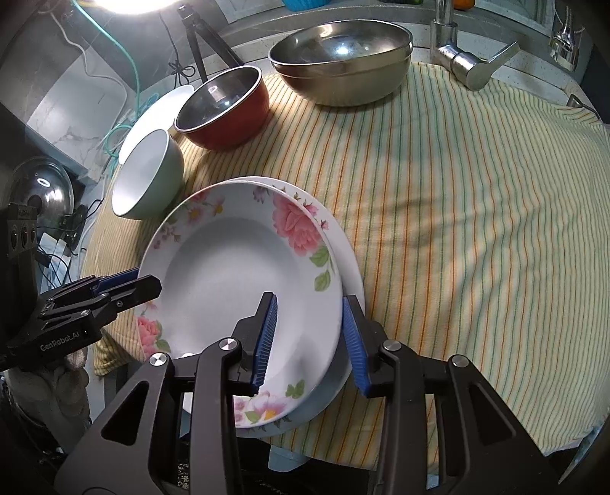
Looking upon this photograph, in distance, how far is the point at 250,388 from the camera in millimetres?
63

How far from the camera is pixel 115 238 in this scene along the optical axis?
27.6cm

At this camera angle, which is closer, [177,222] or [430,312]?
[430,312]

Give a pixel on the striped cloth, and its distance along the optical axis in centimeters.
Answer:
[476, 228], 14.6 centimeters

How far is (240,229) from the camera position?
18.0 cm

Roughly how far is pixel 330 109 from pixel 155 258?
227mm

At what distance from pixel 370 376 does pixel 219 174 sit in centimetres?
23.5

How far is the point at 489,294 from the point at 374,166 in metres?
0.14

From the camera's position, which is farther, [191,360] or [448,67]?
[448,67]

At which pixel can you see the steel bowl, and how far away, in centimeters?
[343,61], 13.8 centimeters

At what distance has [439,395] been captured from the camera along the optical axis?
6.0 centimetres

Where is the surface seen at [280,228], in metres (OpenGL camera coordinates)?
(-0.017, 0.009, -0.161)

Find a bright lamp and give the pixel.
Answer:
(131, 3)

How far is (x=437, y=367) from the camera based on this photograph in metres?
0.07

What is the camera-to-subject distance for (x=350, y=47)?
0.20m

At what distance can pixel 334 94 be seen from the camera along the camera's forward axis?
179mm

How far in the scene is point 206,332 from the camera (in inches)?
6.76

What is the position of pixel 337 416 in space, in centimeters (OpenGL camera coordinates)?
(2.3, -12.5, -13.3)

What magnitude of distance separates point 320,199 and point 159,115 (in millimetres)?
386

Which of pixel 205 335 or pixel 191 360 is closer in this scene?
pixel 191 360
